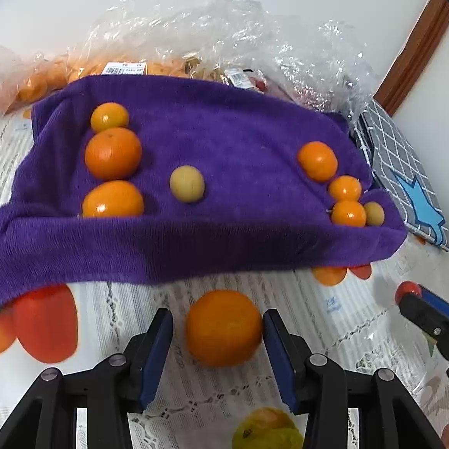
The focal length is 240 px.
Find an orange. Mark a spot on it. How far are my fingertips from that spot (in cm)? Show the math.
Where the fingertips would meet: pixel (216, 315), depth ~ 13.1 cm
Orange: pixel (223, 328), depth ~ 10.2 cm
Ahead = object depth - fingertip depth = 10.2 - 13.1 = -2.9 cm
Right of the fingertips ~ 0.3 cm
Down from the fingertips ~ -0.2 cm
Total distance = sqrt(ahead**2 + right**2 + down**2) = sqrt((-2.9)**2 + 0.3**2 + (-0.2)**2) = 2.9 cm
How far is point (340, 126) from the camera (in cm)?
27.9
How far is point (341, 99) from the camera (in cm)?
28.1
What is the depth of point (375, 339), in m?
0.157
